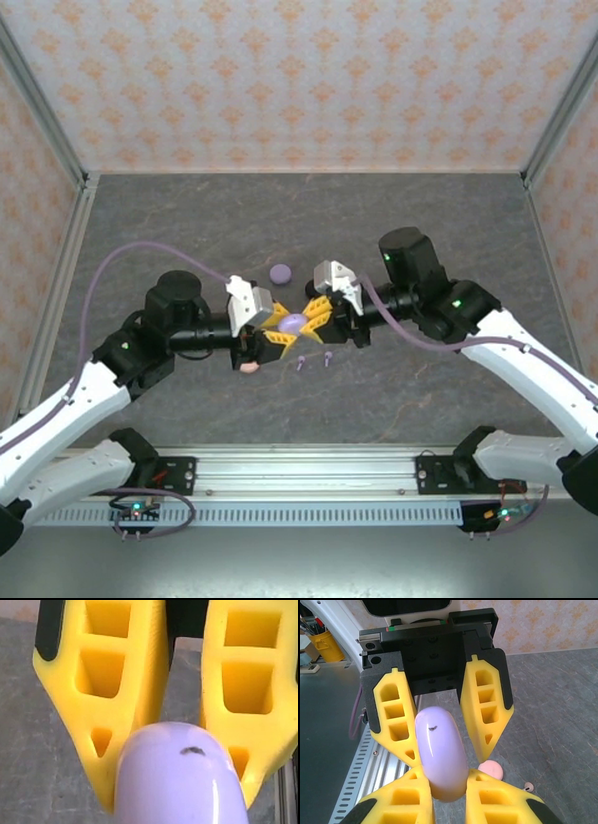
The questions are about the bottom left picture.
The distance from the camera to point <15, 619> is 73.0 centimeters.
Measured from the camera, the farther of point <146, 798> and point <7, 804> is point <7, 804>.
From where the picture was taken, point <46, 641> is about 9.3 centimeters away.
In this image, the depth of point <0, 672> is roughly 60.2 centimeters.
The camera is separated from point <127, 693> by 8.8 centimeters.
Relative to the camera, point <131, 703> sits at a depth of 8.8 centimeters.
